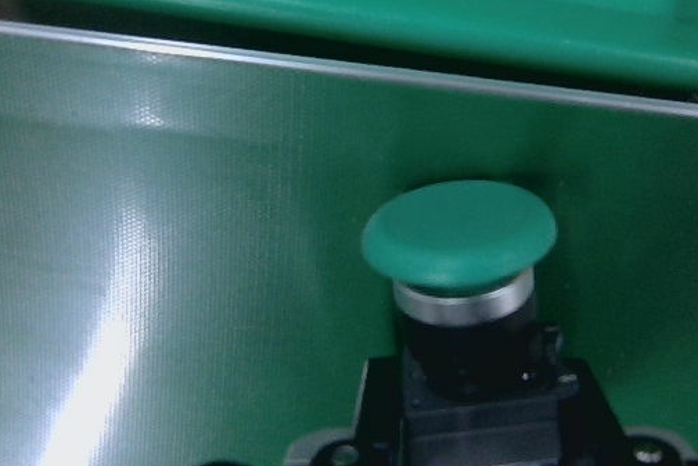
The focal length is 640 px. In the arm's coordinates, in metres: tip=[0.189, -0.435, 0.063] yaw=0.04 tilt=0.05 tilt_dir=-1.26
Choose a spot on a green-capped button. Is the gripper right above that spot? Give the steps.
Green-capped button: at (454, 237)
Spot straight below the gripper: (475, 397)
Offset right in the picture ≈ -0.006 m
Offset up in the picture ≈ 0.048 m
Picture right, in the arm's axes = (cos(yaw), sin(yaw)) = (cos(0.04), sin(0.04)) = (0.999, 0.040)
Picture up, in the arm's axes = (-sin(yaw), cos(yaw)) = (-0.040, 0.999)
Move = offset right * picture right + offset up * picture up = -0.006 * (0.999, 0.040) + 0.048 * (-0.040, 0.999) = (-0.008, 0.048) m
Target = tip + move = (0.189, -0.435) + (-0.008, 0.048) = (0.181, -0.387) m
Length of the move = sqrt((-0.008)^2 + 0.048^2) = 0.049 m
Lined up (within 0.02 m)? 0.049 >= 0.02, so no
